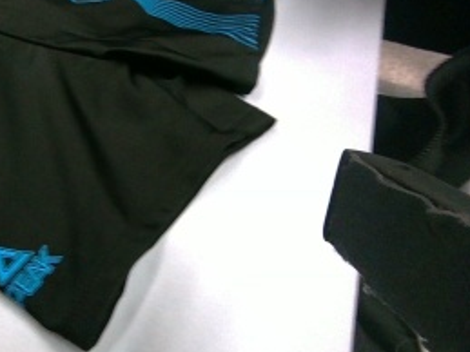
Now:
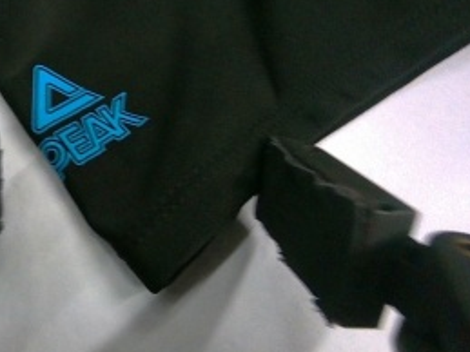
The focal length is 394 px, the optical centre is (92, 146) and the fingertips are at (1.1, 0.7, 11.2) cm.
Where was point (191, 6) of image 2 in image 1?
[73, 184]
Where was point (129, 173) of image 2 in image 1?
[58, 291]
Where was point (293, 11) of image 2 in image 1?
[130, 168]
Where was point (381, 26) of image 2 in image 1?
[178, 162]
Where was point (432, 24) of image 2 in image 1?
[200, 158]
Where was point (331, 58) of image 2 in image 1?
[155, 188]
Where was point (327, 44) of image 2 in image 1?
[152, 181]
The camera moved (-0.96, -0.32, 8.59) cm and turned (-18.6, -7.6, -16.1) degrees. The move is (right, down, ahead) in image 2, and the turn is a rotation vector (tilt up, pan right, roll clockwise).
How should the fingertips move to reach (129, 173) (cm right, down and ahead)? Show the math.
In image 1: (58, 291)
Lens distortion: small
Without the rotation = (58, 291) rotated by (18.6, 7.6, 16.1) degrees = (92, 151)
Parallax in x = 92 - 129 = -37 px
Pixels from centre = 92 - 92 = 0 px
Depth = (focal length · move right - pixels from centre · move ahead) / parallax = (394 · (-0.96) - 0 · 8.59) / (-37) = (-378.24 - 0) / (-37) = -378.24 / (-37) = 10.2 cm
Right of the camera = (x - centre x) · depth / focal length = (129 - 92) · 10.2 / 394 = 1.0 cm
Down from the camera = (y - centre y) · depth / focal length = (173 - 146) · 10.2 / 394 = 0.7 cm
From the fingertips = (right, down, depth) - fingertips = (1.0, 0.7, 10.2) - (1.1, 0.7, 11.2) = (-0.1, 0.0, -1.0) cm
Would the fingertips close on that exact spot? yes
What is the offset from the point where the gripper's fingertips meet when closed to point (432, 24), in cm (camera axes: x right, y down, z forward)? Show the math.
In image 1: (200, 158)
Lens distortion: small
Without the rotation = (200, 158) rotated by (18.6, 7.6, 16.1) degrees = (273, 66)
Parallax in x = 273 - 432 = -159 px
Pixels from centre = 273 - 92 = 181 px
Depth = (focal length · move right - pixels from centre · move ahead) / parallax = (394 · (-0.96) - 181 · 8.59) / (-159) = (-378.24 - 1554.79) / (-159) = -1933.03 / (-159) = 12.2 cm
Right of the camera ≈ 10.7 cm
Down from the camera ≈ -3.8 cm
From the fingertips = (right, down, depth) - fingertips = (10.7, -3.8, 12.2) - (1.1, 0.7, 11.2) = (9.6, -4.5, 1.0) cm
Would the fingertips close on that exact spot? no
